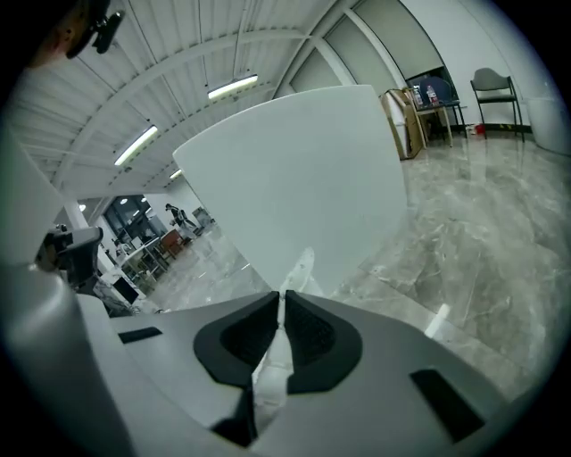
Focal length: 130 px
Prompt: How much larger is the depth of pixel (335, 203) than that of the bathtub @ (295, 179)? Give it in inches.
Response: Around 2.2 in

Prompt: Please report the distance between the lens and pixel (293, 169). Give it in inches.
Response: Around 11.7 in

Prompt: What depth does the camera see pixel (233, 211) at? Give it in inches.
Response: Around 10.8 in

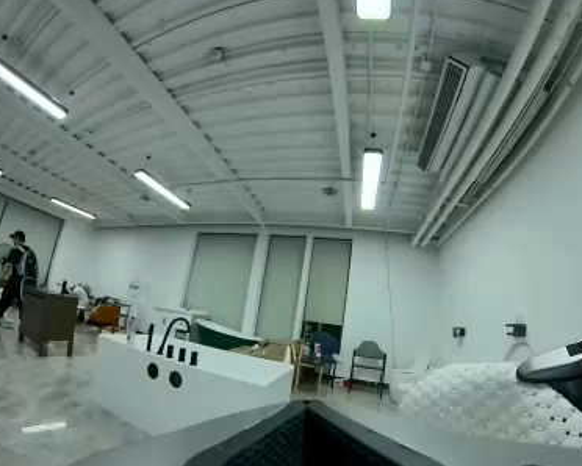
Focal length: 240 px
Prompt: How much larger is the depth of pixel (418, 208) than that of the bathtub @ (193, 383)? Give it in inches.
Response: Around 97.7 in

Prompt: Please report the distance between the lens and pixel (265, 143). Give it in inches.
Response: Around 116.7 in

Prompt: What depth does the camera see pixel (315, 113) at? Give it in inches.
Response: Around 95.0 in

